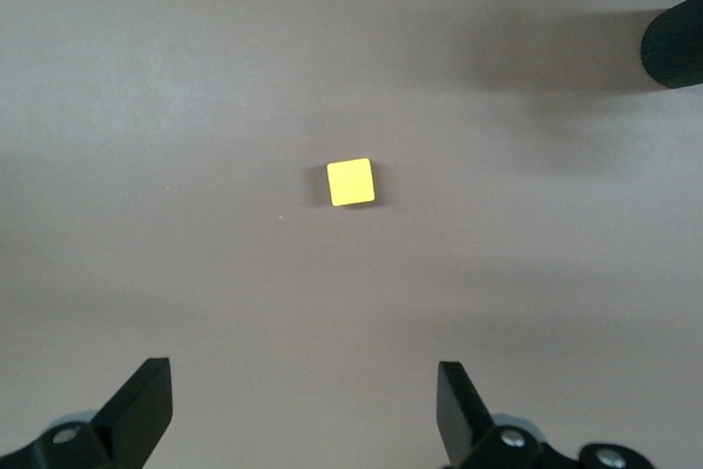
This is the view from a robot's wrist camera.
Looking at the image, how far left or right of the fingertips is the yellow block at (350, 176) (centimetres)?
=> 2.8 to the right
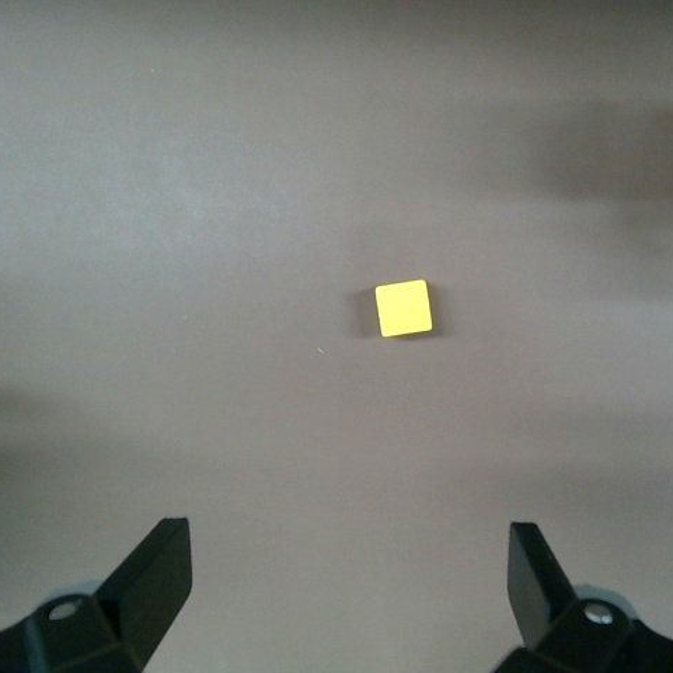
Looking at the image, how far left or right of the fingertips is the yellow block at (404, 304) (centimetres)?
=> 2.8 to the right
